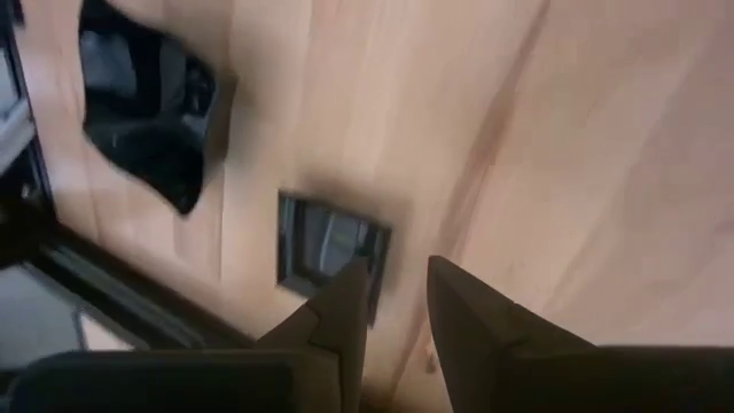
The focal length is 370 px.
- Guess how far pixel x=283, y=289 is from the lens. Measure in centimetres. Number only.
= 23.7
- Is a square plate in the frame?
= Yes.
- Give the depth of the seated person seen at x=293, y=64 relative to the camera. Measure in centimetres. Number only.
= Not in frame.
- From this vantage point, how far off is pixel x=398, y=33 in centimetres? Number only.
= 14.9
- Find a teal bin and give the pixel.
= Not found.
